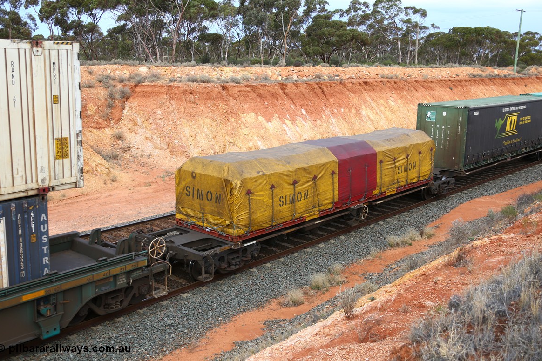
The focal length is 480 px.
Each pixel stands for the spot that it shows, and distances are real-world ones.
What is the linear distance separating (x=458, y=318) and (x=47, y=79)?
24.5 feet

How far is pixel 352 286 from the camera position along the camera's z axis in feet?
39.1

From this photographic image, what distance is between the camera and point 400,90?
41401mm

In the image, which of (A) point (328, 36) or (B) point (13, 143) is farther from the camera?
(A) point (328, 36)

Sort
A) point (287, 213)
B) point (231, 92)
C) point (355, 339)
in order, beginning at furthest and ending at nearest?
1. point (231, 92)
2. point (287, 213)
3. point (355, 339)

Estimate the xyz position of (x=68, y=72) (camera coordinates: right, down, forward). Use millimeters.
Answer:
(-3583, -1909, 8486)

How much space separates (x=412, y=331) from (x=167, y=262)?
6.21 m

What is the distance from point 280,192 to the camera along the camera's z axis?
1289 centimetres

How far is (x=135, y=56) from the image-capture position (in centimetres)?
5979

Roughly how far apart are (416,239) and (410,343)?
9609 mm

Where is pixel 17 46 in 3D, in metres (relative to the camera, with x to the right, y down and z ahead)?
(-4.12, -2.18, 7.80)

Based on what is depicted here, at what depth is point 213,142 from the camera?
27.3 meters

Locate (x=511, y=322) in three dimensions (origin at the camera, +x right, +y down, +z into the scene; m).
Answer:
(2.90, 1.72, 5.79)

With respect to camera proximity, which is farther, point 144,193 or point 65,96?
point 144,193

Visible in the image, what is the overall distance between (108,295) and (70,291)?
101cm

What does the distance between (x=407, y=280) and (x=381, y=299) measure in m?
1.34

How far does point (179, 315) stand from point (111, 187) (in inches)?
488

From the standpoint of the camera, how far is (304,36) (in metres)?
64.3

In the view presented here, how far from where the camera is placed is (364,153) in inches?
612

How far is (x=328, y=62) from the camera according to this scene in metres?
61.0

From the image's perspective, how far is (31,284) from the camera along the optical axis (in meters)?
8.13

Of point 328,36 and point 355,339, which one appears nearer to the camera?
point 355,339

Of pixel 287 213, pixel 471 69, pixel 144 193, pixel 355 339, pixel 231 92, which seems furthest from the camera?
pixel 471 69
